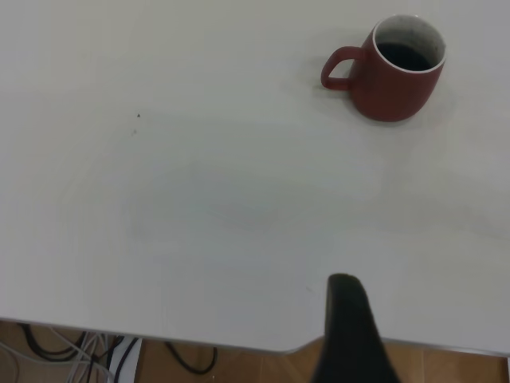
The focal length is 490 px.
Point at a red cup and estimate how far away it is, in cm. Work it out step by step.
Pixel: (388, 92)
Endpoints: (362, 45), (430, 93)
Apparent size = sqrt((430 - 362)^2 + (93 - 45)^2) = 83 px
Physical size: about 8.8 cm
Depth = focal length * physical size / apparent size = 490 * 8.8 / 83 = 52.0 cm
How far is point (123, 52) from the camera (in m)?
0.587
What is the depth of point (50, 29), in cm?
59.4
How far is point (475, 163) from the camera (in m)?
0.556
